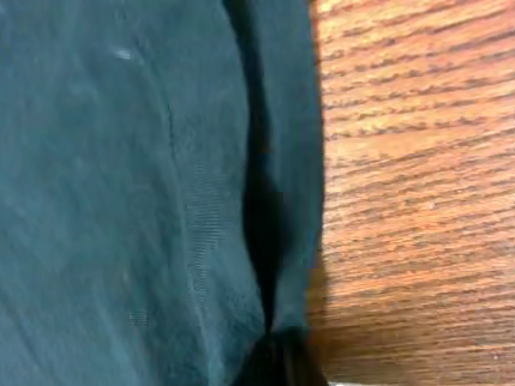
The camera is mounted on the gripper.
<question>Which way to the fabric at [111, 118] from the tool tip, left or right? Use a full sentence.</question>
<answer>To line up with the fabric at [111, 118], the gripper must shift left.</answer>
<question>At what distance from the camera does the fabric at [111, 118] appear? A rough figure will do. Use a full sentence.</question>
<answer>The estimated depth of the fabric at [111, 118] from the camera is 10cm.</answer>
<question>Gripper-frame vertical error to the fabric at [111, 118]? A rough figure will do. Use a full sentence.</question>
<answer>Viewed through the wrist-mounted camera, the fabric at [111, 118] is displaced vertically from the gripper's boresight by 5cm up.</answer>
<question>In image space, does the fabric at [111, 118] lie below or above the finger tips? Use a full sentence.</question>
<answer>In the picture, the fabric at [111, 118] is above the finger tips.</answer>
